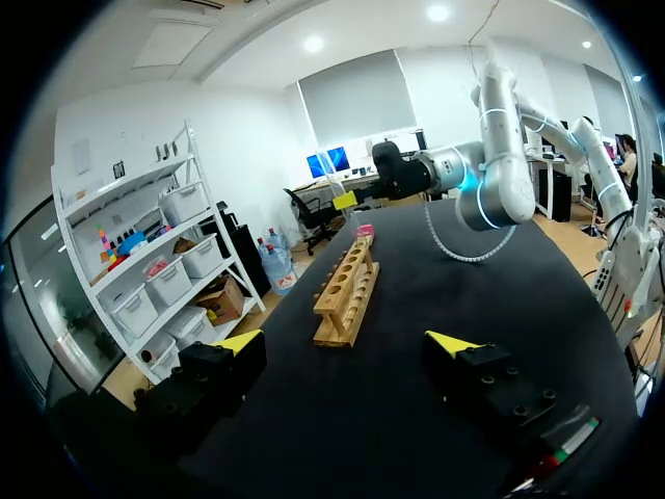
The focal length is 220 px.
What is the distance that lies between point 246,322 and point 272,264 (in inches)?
22.80

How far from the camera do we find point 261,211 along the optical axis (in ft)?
8.458

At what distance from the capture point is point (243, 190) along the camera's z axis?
7.617 feet

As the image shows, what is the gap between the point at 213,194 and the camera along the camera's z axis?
6.410ft

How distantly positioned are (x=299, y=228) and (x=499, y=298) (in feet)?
10.090

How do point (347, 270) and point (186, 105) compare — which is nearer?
point (347, 270)

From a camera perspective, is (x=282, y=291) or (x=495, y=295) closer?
(x=495, y=295)

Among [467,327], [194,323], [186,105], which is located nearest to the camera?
[467,327]

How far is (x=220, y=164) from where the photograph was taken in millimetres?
2023

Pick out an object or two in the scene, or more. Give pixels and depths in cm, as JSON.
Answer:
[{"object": "rack", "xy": [345, 293], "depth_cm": 33.0}]

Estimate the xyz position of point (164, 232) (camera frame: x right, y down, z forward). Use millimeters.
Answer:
(-1167, -143, 1082)

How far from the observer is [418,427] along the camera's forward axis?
177 mm

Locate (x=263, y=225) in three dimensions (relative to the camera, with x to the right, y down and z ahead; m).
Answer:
(-0.989, -0.362, 2.594)

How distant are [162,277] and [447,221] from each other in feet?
4.966

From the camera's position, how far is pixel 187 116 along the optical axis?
5.131ft

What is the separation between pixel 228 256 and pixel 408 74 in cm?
346.3

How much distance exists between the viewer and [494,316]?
0.280 m

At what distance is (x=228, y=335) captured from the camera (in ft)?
5.150
